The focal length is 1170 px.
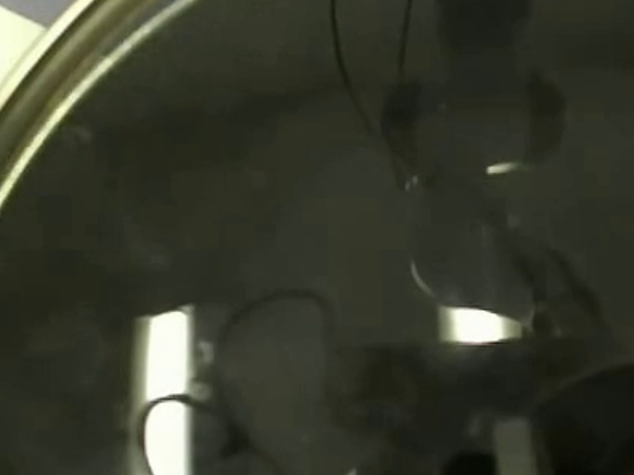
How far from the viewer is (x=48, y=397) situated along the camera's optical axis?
205 mm

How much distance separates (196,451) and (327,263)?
39 mm

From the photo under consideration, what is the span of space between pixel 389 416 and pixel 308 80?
60 millimetres

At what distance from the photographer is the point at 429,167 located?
0.207 meters

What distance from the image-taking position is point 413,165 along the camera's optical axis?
20.7 cm

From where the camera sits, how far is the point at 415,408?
201mm

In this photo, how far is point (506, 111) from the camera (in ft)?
0.682

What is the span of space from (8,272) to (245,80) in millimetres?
52

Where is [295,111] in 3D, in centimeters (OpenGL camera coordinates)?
(-0.3, 2.2, -20.9)

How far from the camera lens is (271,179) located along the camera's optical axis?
208mm

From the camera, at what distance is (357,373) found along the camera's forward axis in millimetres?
203

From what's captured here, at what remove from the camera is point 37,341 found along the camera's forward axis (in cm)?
20.6

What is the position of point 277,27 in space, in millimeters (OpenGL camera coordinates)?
(-6, 36, -211)

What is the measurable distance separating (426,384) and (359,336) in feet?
0.047

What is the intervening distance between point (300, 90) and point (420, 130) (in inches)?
0.86

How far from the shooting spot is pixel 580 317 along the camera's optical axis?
20.2cm

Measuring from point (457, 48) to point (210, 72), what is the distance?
43 millimetres

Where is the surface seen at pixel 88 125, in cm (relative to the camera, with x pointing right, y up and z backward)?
(-3.8, 1.8, -21.0)
